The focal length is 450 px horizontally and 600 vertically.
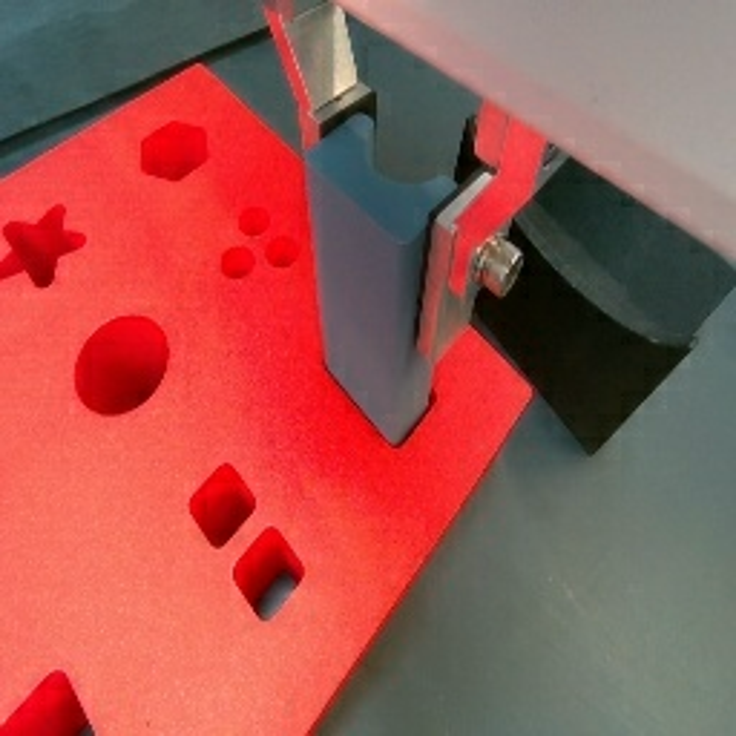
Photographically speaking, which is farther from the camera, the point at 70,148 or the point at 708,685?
the point at 70,148

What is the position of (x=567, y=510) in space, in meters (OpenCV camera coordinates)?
(0.101, 0.050, 0.216)

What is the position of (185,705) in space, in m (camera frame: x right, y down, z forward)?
(-0.051, 0.074, 0.131)

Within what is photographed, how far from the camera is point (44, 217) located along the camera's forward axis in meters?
0.204

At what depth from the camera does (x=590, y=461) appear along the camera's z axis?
227mm

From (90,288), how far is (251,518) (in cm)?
10.6

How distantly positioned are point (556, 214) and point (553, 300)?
0.314 ft

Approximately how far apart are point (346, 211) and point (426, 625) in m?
0.139

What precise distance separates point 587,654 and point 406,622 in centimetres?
7.8

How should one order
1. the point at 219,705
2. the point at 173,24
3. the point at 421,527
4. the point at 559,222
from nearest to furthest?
the point at 219,705
the point at 421,527
the point at 559,222
the point at 173,24

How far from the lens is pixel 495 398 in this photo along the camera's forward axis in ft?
0.592

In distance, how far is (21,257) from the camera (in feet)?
0.679

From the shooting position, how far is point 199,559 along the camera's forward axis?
148 millimetres

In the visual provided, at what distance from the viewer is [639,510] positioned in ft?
0.716

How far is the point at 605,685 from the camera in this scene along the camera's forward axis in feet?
0.612

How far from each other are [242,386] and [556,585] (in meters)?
0.153

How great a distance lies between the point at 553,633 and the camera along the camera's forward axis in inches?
7.62

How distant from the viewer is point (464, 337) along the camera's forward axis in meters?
0.190

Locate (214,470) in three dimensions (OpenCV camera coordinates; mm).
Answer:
(-52, 27, 161)

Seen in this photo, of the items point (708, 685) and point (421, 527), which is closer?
point (421, 527)

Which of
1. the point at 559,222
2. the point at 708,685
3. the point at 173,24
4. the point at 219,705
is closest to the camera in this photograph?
the point at 219,705

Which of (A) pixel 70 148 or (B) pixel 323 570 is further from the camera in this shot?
(A) pixel 70 148
